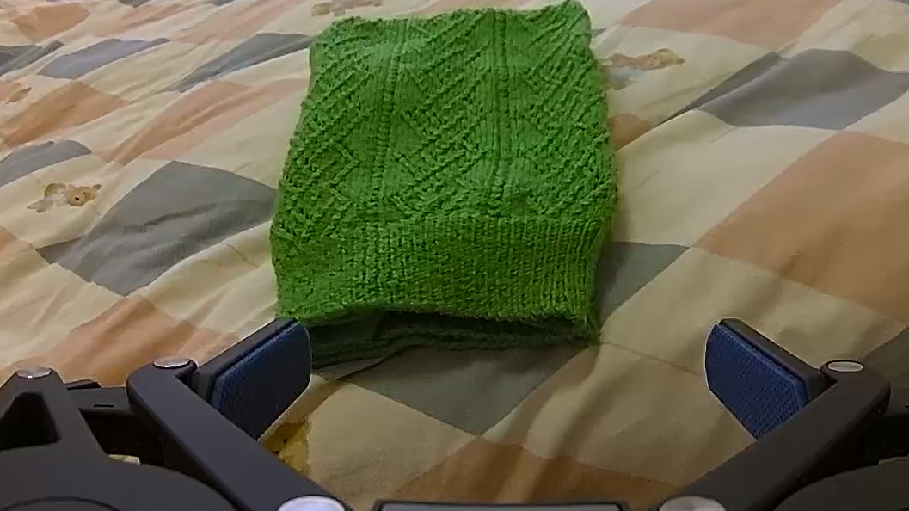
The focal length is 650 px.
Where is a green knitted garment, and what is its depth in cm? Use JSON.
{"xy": [445, 205], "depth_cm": 32.4}
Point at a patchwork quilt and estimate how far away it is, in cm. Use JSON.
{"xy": [879, 150], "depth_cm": 35.9}
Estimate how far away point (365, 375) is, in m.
0.304
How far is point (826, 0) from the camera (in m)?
0.553
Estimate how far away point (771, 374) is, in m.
0.103
